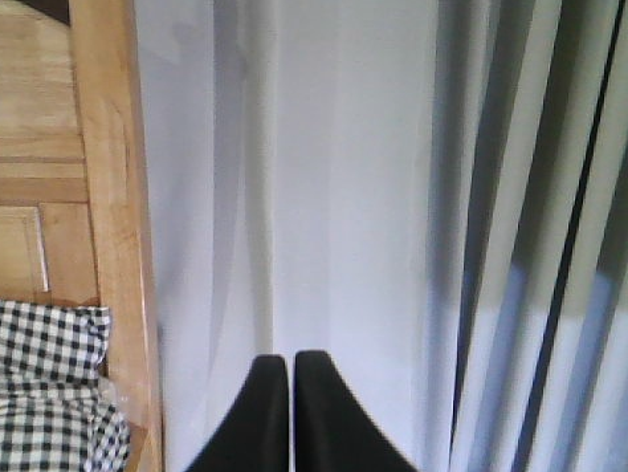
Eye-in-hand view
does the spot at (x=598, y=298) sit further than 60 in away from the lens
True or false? false
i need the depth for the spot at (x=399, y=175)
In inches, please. approximately 36.4 in
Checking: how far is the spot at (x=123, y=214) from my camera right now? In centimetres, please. approximately 81.2 cm
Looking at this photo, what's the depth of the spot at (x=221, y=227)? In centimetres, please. approximately 96.0 cm
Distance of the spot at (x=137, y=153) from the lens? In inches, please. approximately 31.2 in
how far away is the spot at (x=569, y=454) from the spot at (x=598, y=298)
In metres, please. approximately 0.328 m
